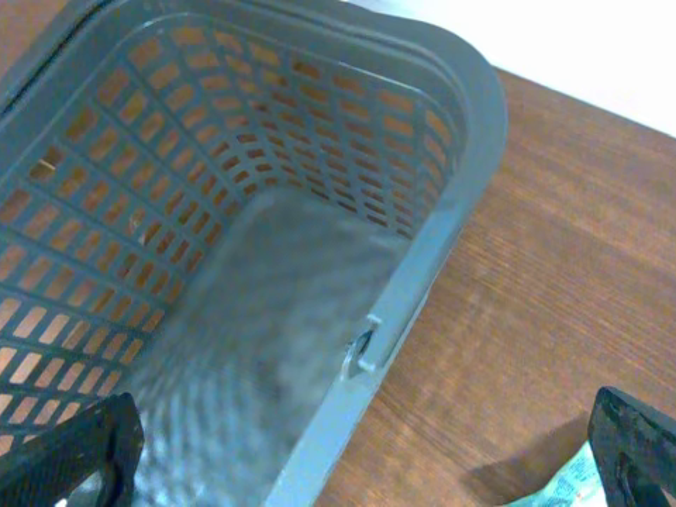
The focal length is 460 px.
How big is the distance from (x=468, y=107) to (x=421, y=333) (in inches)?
11.47

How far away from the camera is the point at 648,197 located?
0.46m

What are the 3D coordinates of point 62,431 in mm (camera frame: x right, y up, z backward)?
(-46, -30, -80)

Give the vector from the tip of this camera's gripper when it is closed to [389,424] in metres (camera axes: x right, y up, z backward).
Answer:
(0.045, -0.134, -0.349)

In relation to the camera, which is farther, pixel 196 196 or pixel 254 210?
pixel 254 210

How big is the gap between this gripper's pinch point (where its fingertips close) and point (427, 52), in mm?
209

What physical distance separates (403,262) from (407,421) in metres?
0.29

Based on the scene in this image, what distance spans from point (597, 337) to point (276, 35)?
1.279ft

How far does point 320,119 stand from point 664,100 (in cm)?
37.7

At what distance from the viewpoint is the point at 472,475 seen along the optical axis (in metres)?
0.41

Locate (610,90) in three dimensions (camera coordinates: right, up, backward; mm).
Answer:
(306, 183, -490)

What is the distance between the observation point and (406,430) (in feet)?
1.44

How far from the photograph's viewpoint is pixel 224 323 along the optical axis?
1.617ft

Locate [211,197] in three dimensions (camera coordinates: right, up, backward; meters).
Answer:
(-0.132, 0.059, -0.492)

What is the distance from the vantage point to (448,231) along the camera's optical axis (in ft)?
0.66

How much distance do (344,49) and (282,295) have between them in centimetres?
27.5

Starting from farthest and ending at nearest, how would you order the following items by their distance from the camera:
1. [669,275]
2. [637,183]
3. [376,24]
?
1. [637,183]
2. [669,275]
3. [376,24]

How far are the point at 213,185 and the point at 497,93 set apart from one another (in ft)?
1.12

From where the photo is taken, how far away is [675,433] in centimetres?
6.9

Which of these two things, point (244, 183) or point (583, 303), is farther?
point (244, 183)

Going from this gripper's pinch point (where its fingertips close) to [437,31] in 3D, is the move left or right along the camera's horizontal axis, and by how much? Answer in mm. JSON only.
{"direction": "right", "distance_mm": 48}

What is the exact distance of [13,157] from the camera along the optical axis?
1.046 ft

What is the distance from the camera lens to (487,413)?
426 millimetres

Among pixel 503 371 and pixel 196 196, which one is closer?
pixel 503 371

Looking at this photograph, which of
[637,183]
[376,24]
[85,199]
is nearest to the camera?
[376,24]

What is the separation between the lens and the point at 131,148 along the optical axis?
15.74 inches

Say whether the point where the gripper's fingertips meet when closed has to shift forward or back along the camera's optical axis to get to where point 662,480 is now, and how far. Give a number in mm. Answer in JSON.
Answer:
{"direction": "back", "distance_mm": 28}
